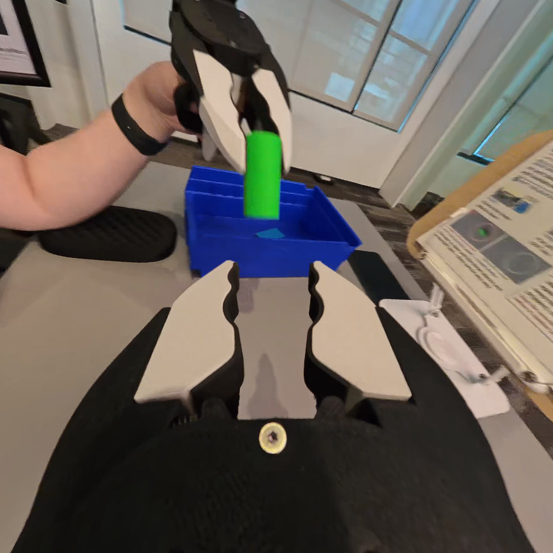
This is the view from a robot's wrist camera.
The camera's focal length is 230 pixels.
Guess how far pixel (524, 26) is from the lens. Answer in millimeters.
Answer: About 2012 millimeters.
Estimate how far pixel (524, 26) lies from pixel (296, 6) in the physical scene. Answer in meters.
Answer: About 1.978 meters.
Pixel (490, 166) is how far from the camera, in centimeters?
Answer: About 35.4 centimeters.
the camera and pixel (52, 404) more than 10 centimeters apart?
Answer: Yes.
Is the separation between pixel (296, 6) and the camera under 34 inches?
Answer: No.
